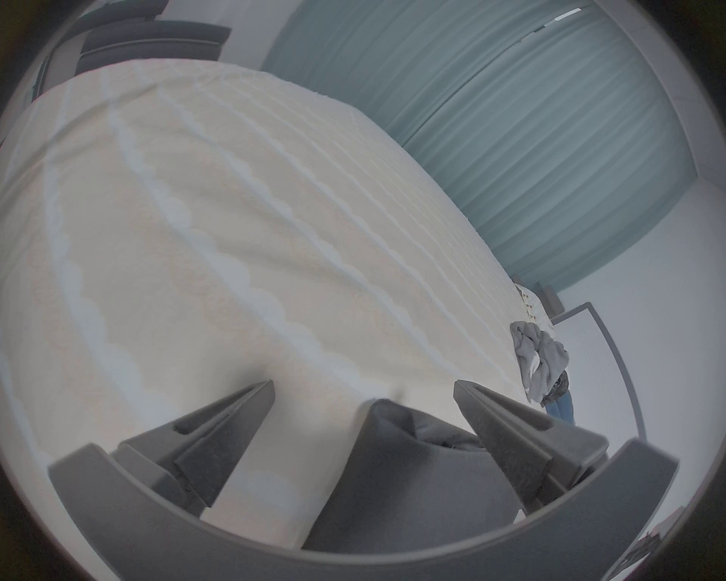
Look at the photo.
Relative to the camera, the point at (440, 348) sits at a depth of 0.197 meters.
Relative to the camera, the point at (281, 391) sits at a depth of 0.091 meters.
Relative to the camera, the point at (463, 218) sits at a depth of 0.904 meters.
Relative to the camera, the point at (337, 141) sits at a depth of 0.325 meters.
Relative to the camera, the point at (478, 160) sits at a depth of 1.024 meters.
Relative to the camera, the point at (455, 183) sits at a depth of 1.172 meters.
